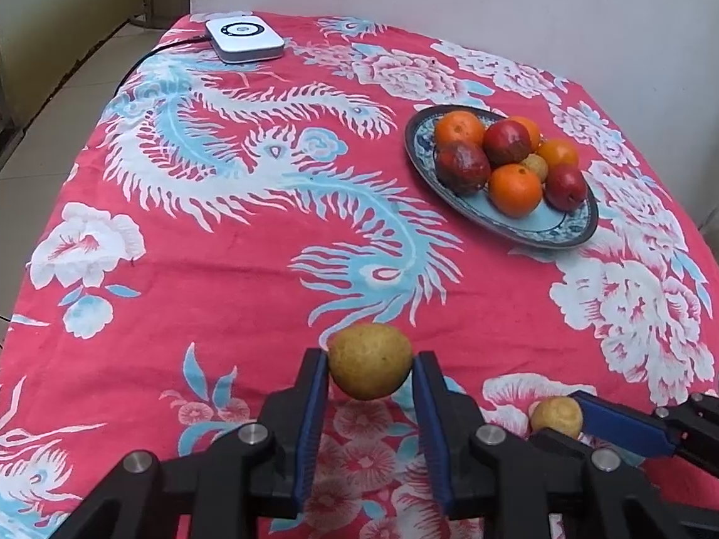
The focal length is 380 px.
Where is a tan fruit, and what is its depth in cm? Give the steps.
Position in the image: (370, 358)
Edges: (328, 361), (411, 361)
Size in the image = 411 − 328 = 83 px
True size ≈ 2.5 cm
Distance = focal length × true size / size in the image = 380 × 2.5 / 83 = 11.4 cm
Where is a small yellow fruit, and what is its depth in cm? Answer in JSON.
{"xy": [561, 415], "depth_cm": 13.6}
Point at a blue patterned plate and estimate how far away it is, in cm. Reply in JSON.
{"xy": [547, 228], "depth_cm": 22.7}
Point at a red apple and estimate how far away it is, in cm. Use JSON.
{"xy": [565, 188], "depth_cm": 22.6}
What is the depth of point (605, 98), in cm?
49.8
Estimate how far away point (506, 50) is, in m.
0.437
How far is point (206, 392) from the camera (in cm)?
13.2
